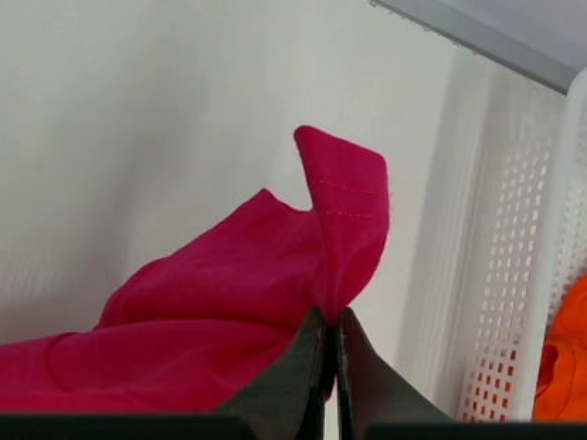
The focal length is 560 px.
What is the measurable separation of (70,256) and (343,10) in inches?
9.77

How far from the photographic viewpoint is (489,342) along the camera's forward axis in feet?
1.261

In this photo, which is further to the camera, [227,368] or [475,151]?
[475,151]

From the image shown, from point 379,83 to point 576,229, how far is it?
22.2 cm

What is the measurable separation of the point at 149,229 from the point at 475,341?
25.0 cm

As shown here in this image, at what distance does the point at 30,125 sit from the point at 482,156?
0.320 m

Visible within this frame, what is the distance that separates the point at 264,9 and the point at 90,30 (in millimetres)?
112

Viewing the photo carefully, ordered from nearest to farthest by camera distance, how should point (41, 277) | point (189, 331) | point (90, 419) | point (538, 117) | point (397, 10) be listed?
1. point (90, 419)
2. point (189, 331)
3. point (41, 277)
4. point (397, 10)
5. point (538, 117)

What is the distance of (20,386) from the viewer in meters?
0.256

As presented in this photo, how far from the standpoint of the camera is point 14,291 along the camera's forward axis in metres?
0.321

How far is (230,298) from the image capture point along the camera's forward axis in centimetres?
21.3

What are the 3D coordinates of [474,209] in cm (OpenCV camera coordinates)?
(14.4, -0.8, 43.3)

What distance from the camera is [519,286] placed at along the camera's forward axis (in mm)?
353

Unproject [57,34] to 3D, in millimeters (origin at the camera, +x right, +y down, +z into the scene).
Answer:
(-136, -107, 338)

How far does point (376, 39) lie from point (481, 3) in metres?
0.098

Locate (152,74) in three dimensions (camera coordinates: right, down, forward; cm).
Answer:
(-8.6, -8.9, 35.5)

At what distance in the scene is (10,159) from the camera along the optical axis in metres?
0.325

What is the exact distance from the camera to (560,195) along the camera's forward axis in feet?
1.080

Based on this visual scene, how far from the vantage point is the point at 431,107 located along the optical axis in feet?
1.394

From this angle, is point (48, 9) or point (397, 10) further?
point (397, 10)

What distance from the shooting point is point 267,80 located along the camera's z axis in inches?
14.97

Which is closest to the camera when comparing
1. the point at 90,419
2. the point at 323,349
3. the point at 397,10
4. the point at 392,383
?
the point at 90,419

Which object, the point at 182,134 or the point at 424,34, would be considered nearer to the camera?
the point at 182,134
